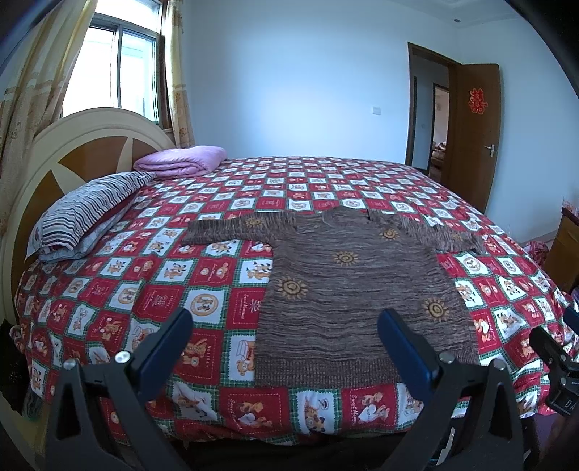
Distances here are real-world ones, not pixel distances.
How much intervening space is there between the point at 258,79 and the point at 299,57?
525 millimetres

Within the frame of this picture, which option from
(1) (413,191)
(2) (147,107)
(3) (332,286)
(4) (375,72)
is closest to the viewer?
(3) (332,286)

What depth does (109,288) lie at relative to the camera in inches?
15.08

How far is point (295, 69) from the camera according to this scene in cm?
181.1

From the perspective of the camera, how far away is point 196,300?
1.247 feet

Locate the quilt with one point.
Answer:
[152, 275]

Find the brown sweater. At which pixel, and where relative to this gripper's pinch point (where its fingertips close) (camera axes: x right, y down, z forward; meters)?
(347, 290), offset (0.121, 0.046, 0.263)

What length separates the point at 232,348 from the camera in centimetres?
30.9

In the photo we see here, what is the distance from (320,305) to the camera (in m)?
0.36

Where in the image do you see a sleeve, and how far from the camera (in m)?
(221, 232), 0.593 m

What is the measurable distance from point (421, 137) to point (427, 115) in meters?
0.55

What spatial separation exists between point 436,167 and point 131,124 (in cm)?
507.6

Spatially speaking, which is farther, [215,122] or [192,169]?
[215,122]

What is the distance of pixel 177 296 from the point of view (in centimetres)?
38.5

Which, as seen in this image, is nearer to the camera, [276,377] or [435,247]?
[276,377]

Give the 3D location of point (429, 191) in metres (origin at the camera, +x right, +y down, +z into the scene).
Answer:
(0.738, -0.277, 0.909)

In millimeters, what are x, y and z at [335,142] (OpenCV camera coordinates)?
(592, -1166, 2243)

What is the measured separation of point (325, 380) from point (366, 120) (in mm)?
2607

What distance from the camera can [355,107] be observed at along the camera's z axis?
2029mm

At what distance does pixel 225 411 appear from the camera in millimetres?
234
